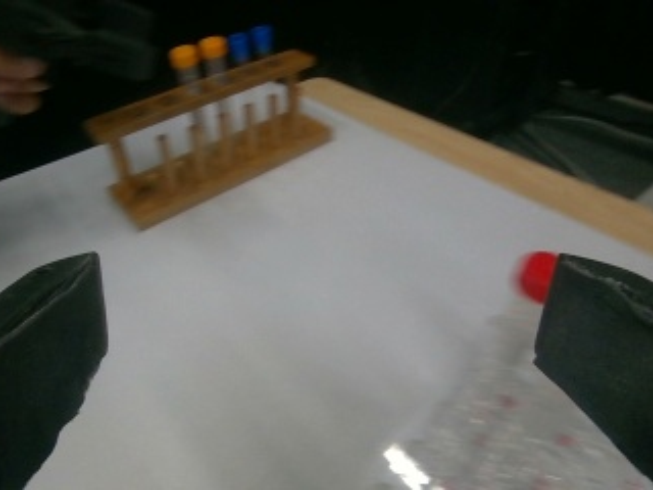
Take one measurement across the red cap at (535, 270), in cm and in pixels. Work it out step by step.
Physical size ≈ 1.9 cm
Edge pixels: (527, 297), (542, 253)
Size in pixels = √((542 - 527)² + (297 - 253)²) = 46 px
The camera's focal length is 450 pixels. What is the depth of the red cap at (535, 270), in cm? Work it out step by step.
Distance from the camera = focal length · physical size / size in pixels = 450 · 1.9 / 46 = 18.6 cm
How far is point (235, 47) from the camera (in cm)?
41.6
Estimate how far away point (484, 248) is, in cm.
36.3
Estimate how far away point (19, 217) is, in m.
0.422
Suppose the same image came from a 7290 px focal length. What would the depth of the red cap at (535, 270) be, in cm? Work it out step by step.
Distance from the camera = focal length · physical size / size in pixels = 7290 · 1.9 / 46 = 301.1 cm
